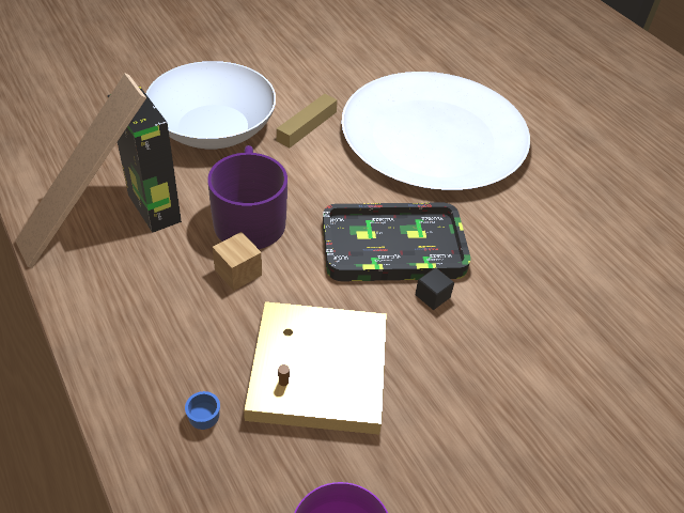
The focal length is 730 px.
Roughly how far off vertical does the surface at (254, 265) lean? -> 0 degrees
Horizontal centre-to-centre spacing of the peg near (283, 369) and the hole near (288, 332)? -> 5.6cm
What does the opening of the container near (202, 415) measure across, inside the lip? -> 2.6cm
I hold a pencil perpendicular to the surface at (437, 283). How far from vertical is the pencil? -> 0 degrees
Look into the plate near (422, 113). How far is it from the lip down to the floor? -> 1.8cm
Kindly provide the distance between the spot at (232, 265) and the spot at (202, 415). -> 15.9cm
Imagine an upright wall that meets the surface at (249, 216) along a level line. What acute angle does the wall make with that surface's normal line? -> 90 degrees
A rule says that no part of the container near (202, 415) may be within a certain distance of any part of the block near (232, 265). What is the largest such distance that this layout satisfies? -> 13.5cm
